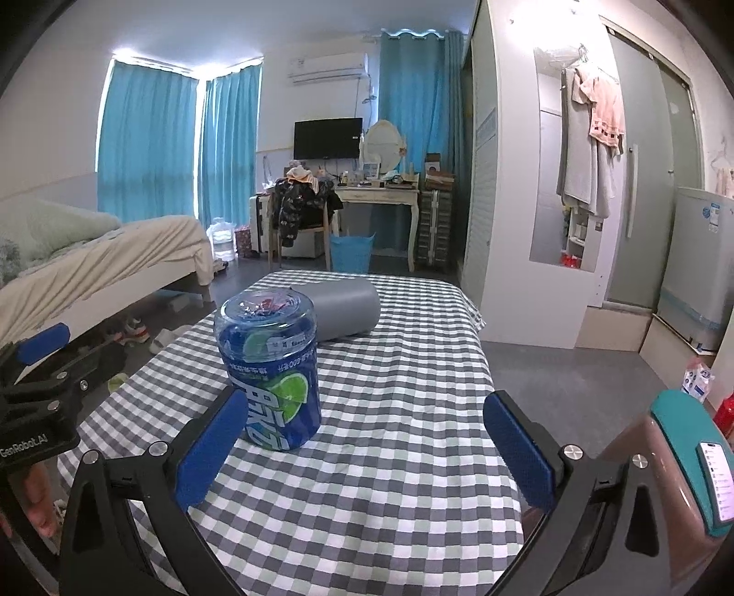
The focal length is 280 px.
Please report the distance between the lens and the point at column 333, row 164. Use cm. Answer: I'd say 256.5 centimetres.
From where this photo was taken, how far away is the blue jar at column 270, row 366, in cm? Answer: 15.8 centimetres, roughly.
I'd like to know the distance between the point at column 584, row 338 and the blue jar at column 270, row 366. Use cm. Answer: Roughly 164.0 centimetres in a straight line.
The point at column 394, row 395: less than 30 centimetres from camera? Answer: yes
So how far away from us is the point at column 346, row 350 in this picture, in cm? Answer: Somewhere near 32.5 centimetres.
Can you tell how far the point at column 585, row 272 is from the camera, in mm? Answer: Close to 1069 millimetres.
